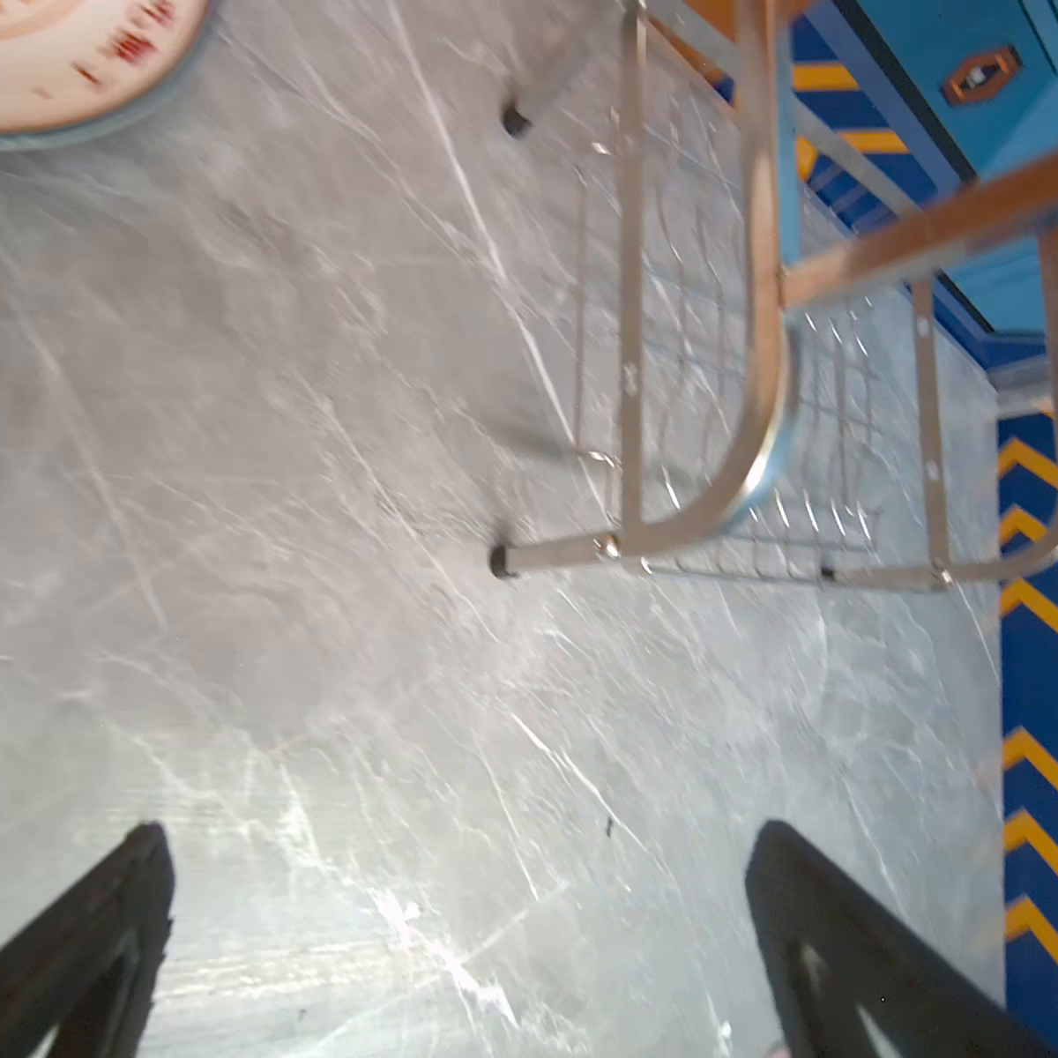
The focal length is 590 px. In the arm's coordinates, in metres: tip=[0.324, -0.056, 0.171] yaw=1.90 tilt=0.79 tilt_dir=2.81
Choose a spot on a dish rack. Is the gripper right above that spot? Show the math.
Dish rack: at (730, 482)
Where the gripper would land: (237, 710)
Gap right in the picture ≈ 0.116 m
Gap up in the picture ≈ 0.073 m
Picture right, in the arm's axes = (cos(yaw), sin(yaw)) = (cos(1.90), sin(1.90)) = (-0.323, 0.946)
Picture up, in the arm's axes = (-sin(yaw), cos(yaw)) = (-0.946, -0.323)
Move = gap right × picture right + gap up × picture up = 0.116 × (-0.323, 0.946) + 0.073 × (-0.946, -0.323) = (-0.107, 0.086) m
New position = tip + move = (0.324, -0.056) + (-0.107, 0.086) = (0.217, 0.030) m
Length of the move = √((-0.107)² + 0.086²) = 0.137 m
Lined up (within 0.02 m)? 0.137 ≥ 0.02, so no
